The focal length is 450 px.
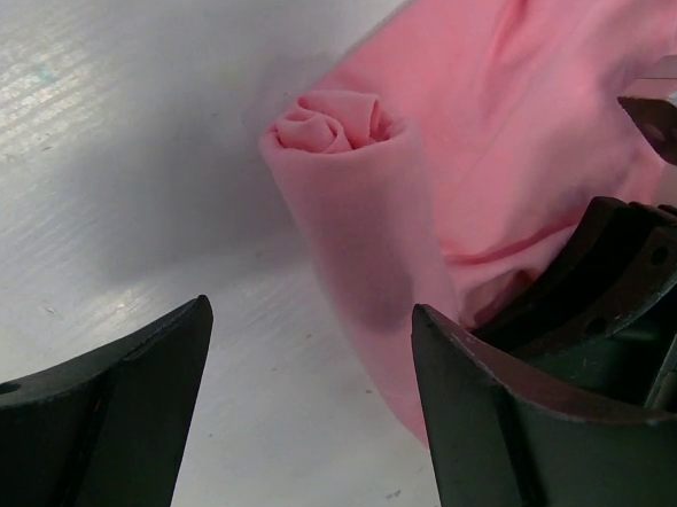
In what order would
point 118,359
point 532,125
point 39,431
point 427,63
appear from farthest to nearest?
point 532,125 > point 427,63 > point 118,359 > point 39,431

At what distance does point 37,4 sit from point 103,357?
0.111 metres

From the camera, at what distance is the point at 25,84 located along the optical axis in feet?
0.446

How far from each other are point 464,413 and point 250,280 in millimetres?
115

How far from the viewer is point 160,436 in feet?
0.347

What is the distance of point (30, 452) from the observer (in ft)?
0.197

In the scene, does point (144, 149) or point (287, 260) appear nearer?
point (144, 149)

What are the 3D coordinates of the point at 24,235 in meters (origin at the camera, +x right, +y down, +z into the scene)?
(-0.107, -0.006, 0.150)

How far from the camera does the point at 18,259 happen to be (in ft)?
0.497

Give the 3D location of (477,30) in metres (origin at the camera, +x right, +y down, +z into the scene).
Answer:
(0.057, -0.091, 0.185)

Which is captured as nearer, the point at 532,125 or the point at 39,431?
the point at 39,431

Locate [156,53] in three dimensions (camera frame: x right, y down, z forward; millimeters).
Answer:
(-60, -66, 146)

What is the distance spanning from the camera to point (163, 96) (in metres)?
0.151

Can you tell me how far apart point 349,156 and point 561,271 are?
0.424ft

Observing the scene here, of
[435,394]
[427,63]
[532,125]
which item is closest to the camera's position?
[435,394]

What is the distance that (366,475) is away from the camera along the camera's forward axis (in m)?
0.257

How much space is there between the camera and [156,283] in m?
0.173

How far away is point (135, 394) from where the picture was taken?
92 mm

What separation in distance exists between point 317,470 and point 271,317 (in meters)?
0.102

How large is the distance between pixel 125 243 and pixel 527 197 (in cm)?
18.1

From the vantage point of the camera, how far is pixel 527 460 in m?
0.065

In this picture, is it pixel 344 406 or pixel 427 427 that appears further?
pixel 344 406

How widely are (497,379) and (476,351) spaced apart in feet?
0.054
